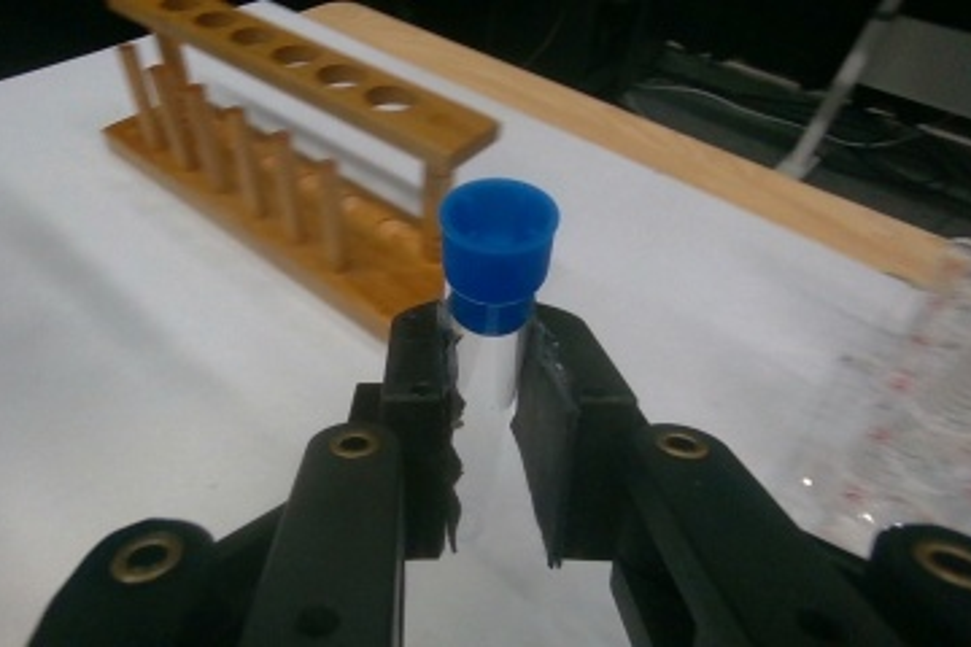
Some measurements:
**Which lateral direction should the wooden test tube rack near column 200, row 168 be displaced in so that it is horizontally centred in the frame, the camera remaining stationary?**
right

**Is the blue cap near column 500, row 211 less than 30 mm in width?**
yes

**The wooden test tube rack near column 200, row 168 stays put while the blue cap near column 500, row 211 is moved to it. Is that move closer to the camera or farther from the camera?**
farther

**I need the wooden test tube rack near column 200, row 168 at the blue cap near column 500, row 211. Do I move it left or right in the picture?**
right

